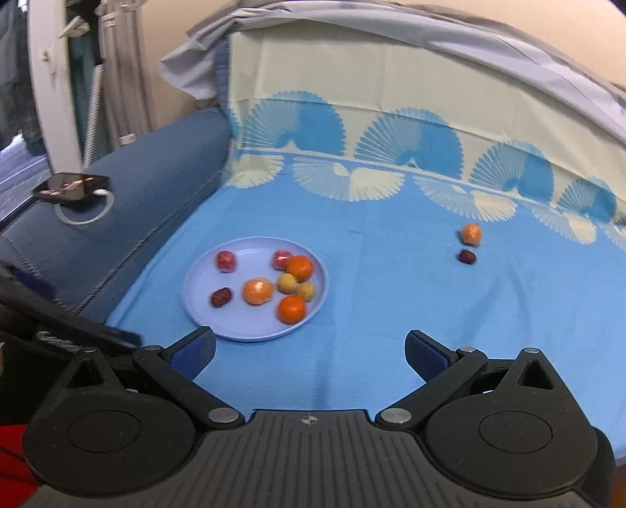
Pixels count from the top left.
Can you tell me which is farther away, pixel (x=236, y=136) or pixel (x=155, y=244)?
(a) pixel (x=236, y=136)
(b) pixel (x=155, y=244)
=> (a) pixel (x=236, y=136)
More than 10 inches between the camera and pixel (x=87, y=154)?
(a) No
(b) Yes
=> (b) Yes
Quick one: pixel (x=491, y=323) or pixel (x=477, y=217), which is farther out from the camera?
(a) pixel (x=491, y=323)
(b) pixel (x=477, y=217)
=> (b) pixel (x=477, y=217)
